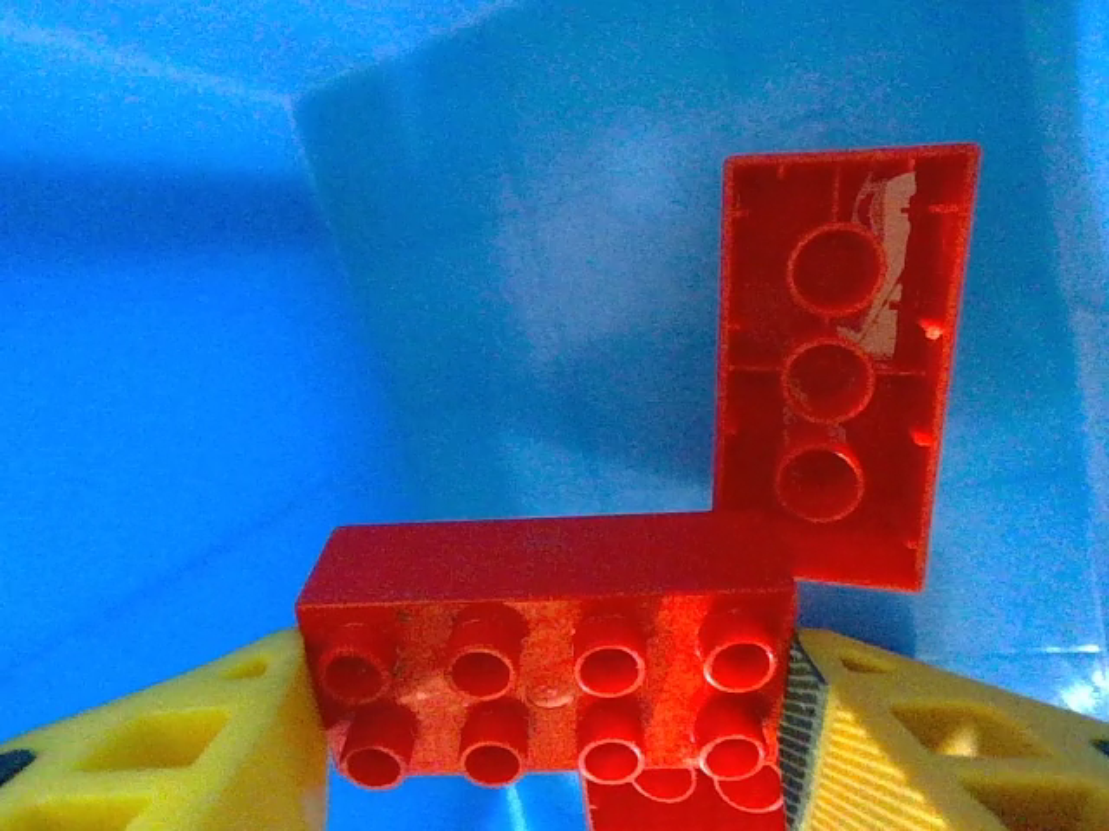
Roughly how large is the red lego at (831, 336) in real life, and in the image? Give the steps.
Real size ≈ 6.3 cm
Edge pixels: (805, 576), (852, 153)
Size in pixels = sqrt((852 - 805)^2 + (576 - 153)^2) = 426 px
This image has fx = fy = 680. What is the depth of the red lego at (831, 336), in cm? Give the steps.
Depth = focal length * real size / size in pixels = 680 * 6.3 / 426 = 10.1 cm
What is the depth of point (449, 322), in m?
0.142
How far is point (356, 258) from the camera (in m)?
0.144
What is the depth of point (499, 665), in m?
0.084
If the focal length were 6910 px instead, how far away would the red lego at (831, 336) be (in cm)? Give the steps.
Depth = focal length * real size / size in pixels = 6910 * 6.3 / 426 = 102.2 cm
